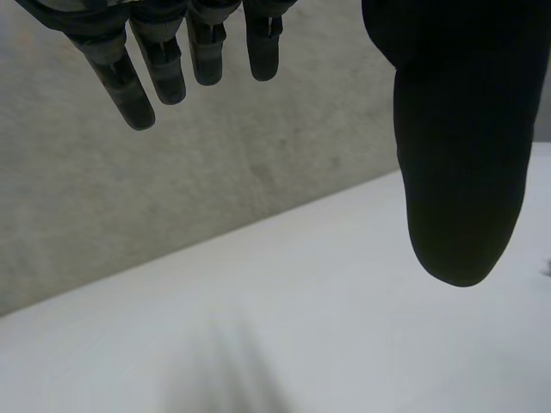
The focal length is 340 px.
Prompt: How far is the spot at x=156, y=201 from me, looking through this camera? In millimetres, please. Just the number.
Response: 682

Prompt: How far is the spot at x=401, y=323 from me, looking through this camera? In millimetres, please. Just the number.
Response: 321

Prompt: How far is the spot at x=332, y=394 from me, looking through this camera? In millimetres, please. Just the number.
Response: 265

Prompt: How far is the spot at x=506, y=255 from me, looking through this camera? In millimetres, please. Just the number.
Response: 377

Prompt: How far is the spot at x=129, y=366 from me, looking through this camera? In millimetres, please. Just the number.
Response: 375

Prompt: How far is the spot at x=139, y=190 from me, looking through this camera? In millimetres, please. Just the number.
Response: 667

